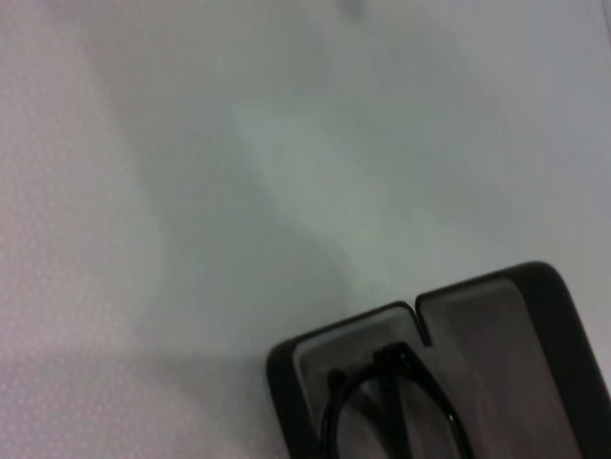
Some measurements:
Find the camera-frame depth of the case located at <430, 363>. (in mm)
~208mm.
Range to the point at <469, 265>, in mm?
~270mm.
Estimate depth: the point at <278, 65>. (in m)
~0.234m.
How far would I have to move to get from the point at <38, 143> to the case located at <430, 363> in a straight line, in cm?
~14.6cm.
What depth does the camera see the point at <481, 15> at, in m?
~0.358m.
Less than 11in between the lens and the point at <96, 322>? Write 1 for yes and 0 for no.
1
